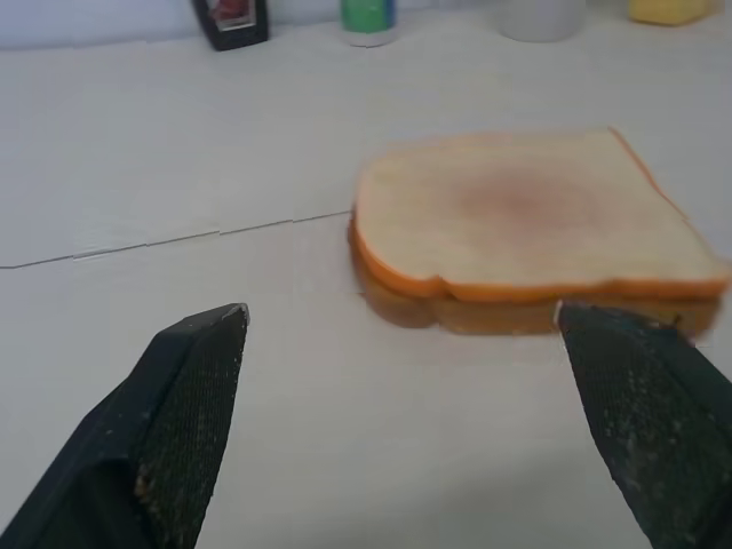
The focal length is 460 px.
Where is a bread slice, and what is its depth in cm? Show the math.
Pixel: (542, 217)
Opposite edges: (354, 220), (681, 214)
Apparent size = sqrt((681 - 354)**2 + (220 - 214)**2) = 327 px
Physical size ~ 14.7 cm
Depth = focal length * physical size / apparent size = 460 * 14.7 / 327 = 20.7 cm
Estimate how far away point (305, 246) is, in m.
0.225
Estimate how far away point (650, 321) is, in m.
0.078
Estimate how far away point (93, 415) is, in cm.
6.2
